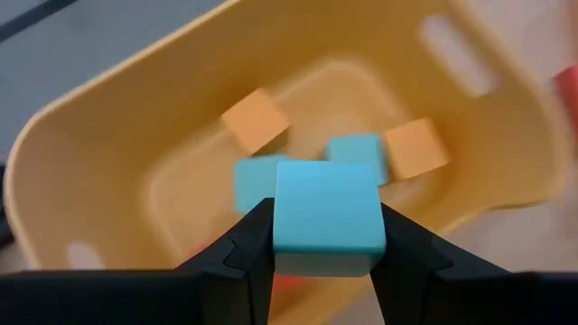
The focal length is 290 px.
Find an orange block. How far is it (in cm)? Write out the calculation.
Position in the image: (416, 150)
Endpoints: (405, 124), (424, 173)
Size in the image = √((424 - 405)² + (173 - 124)²) = 53 px
True size ≈ 3.0 cm
Distance = focal length × true size / size in the image = 290 × 3.0 / 53 = 16.4 cm
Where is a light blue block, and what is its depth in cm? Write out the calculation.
Position in the image: (354, 149)
Endpoints: (334, 137), (386, 164)
Size in the image = √((386 - 334)² + (164 - 137)²) = 59 px
True size ≈ 3.3 cm
Distance = focal length × true size / size in the image = 290 × 3.3 / 59 = 16.2 cm
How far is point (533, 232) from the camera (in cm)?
18.5
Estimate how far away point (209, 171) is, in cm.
19.4
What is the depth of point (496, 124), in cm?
14.1
